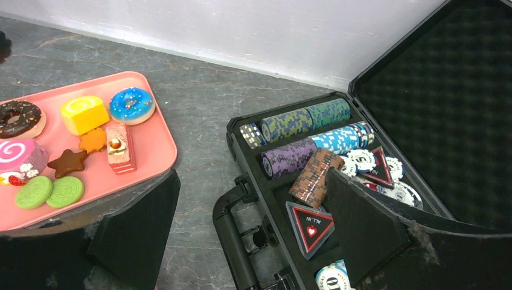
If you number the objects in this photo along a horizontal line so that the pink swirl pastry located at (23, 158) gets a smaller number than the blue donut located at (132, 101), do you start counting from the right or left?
Left
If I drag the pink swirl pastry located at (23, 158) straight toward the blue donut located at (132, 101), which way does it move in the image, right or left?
Right
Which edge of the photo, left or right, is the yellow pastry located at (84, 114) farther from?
Right
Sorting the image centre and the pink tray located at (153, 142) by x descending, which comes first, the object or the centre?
The centre
